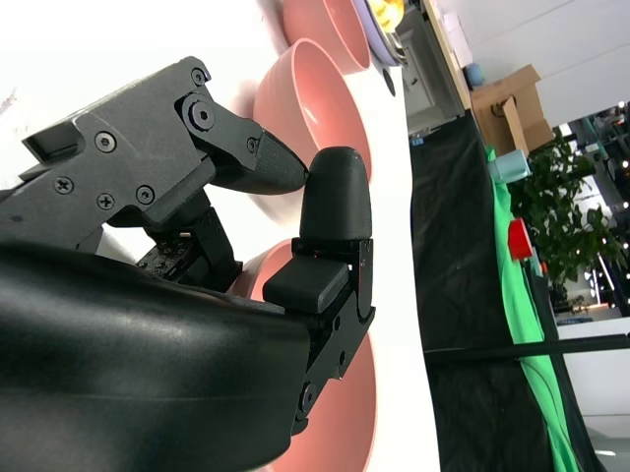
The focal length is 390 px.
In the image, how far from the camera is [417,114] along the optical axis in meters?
1.865

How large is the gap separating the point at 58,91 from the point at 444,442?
801mm

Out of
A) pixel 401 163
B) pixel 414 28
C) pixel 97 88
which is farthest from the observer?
pixel 414 28

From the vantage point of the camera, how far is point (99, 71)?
0.582 ft

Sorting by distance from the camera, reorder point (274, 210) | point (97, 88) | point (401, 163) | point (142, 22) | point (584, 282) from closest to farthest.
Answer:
point (97, 88)
point (142, 22)
point (274, 210)
point (401, 163)
point (584, 282)

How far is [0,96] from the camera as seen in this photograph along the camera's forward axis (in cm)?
13.7

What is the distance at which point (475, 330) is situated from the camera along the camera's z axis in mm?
795

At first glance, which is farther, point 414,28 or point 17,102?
point 414,28

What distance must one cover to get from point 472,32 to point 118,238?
2.084m

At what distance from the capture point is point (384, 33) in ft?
2.104

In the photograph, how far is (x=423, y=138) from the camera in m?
1.104

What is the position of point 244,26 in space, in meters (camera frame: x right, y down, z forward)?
(-0.059, -0.172, 0.312)

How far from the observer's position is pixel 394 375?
15.58 inches

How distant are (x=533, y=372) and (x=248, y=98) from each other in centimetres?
72.5

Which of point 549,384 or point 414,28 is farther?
point 414,28

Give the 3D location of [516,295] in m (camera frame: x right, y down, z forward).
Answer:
(0.420, 0.121, 0.815)

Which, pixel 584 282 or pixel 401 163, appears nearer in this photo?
pixel 401 163

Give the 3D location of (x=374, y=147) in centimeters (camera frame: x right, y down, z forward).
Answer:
(8.0, -12.9, 54.6)

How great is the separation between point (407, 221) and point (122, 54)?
0.473 metres

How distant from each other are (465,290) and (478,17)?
1533mm

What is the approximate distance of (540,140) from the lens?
1869 mm

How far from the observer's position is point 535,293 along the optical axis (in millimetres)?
1070

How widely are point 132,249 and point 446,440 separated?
745mm
